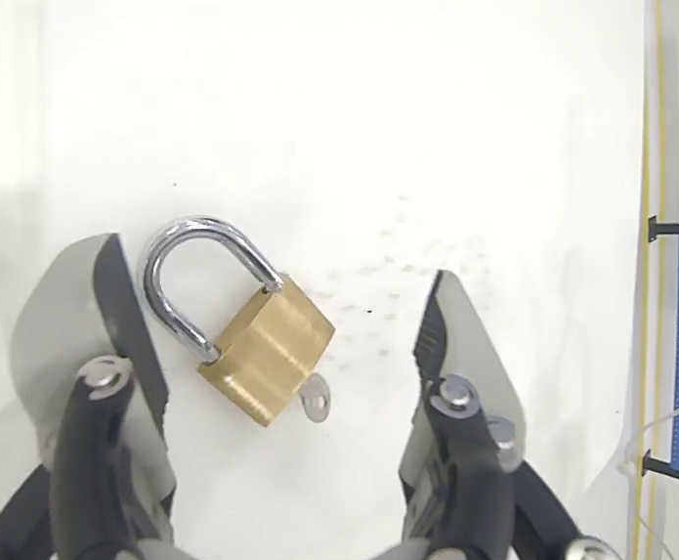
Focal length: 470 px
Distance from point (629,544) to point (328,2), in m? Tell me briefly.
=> Point (328,2) and point (629,544) are 4.175 m apart.
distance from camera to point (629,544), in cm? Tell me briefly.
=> The distance from the camera to point (629,544) is 328.1 cm.
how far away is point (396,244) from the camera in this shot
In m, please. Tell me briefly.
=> Point (396,244) is at a depth of 0.221 m.
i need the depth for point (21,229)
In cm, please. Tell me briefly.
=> Point (21,229) has a depth from the camera of 11.8 cm.
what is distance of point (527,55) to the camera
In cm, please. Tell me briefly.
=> The depth of point (527,55) is 28.7 cm.
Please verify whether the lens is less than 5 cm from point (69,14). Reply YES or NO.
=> NO
